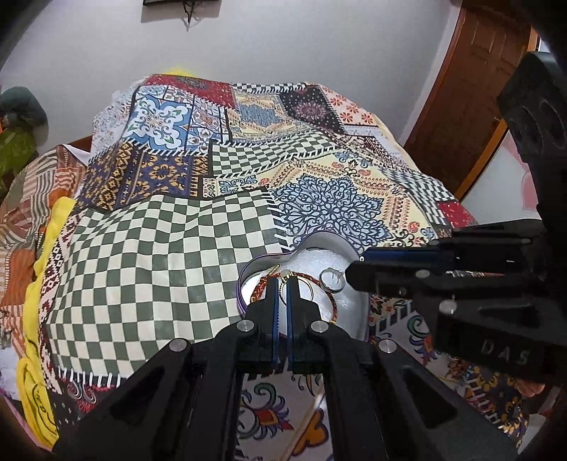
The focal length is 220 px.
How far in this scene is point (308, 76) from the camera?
115.9 centimetres

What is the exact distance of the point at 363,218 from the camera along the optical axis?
0.230 meters

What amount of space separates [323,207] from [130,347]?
22.2 cm

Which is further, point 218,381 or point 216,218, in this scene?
point 216,218

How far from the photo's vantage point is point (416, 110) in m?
1.615

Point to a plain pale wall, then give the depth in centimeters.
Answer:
(284,46), 94.1 centimeters

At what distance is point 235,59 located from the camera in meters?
0.921

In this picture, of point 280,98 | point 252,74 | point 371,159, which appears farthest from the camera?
point 252,74

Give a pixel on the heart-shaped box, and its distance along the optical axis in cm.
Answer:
[321,237], 17.7 cm

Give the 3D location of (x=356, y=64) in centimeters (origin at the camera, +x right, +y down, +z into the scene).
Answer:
(50.9, -115.1, 115.2)

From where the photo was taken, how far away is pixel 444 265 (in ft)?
0.305

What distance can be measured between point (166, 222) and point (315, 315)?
0.557 feet

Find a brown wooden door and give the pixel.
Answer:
(475, 92)

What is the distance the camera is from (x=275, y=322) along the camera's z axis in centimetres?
8.3

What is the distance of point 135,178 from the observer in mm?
248

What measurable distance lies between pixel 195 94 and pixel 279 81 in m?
0.971

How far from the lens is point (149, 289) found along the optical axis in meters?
0.139

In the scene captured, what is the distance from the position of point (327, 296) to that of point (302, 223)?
8.2 cm

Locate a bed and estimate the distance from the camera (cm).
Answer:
(149,255), 15.7 cm

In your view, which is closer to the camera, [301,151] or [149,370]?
[149,370]

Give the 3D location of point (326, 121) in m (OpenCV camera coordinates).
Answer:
(0.114, -0.290, 0.533)
